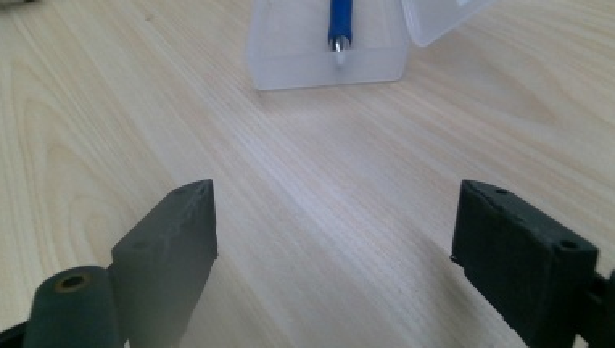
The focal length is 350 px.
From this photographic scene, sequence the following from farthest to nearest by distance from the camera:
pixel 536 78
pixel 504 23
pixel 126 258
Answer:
pixel 504 23, pixel 536 78, pixel 126 258

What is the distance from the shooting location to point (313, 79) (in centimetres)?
16.3

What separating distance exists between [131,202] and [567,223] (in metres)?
0.164

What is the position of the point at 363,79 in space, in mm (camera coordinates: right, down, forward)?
(26, -44, 163)

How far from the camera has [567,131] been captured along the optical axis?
0.140 meters

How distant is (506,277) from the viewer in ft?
0.247

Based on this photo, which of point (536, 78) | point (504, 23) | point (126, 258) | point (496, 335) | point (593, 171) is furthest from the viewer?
point (504, 23)

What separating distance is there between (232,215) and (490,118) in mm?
113

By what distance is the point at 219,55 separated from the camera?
0.618 ft

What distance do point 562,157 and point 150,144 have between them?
0.564 feet

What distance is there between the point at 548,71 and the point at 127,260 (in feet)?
0.592

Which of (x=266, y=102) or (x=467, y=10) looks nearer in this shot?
(x=467, y=10)

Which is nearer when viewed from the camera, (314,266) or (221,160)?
(314,266)

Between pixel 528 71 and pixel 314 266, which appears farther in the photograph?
pixel 528 71

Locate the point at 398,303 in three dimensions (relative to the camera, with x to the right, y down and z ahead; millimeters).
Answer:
(29, 42, 112)

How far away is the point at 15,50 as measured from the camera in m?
0.214

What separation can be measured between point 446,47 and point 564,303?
0.139 m

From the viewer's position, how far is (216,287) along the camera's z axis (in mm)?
121

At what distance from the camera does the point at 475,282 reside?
8.9cm

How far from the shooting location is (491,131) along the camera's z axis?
0.471 ft

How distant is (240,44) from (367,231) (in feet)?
0.415

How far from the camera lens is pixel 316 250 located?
0.407 ft

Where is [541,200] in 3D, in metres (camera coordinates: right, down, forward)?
(0.084, 0.010, 0.125)
